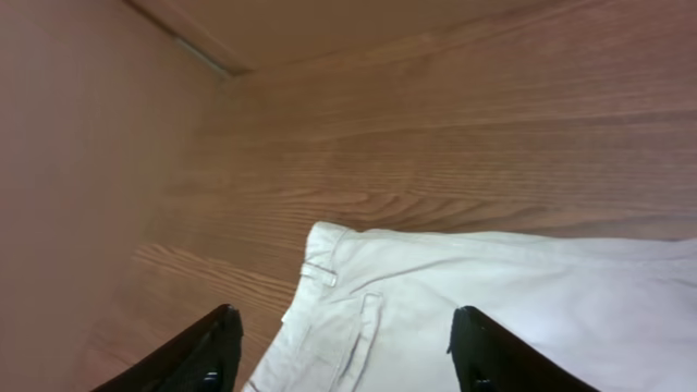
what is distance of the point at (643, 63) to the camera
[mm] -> 310 mm.
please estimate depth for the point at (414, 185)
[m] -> 0.385 m.
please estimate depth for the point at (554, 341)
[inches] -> 9.5 in.
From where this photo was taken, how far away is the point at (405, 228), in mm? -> 369 mm.
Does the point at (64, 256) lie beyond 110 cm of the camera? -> No.
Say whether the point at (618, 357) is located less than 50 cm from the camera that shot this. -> Yes.
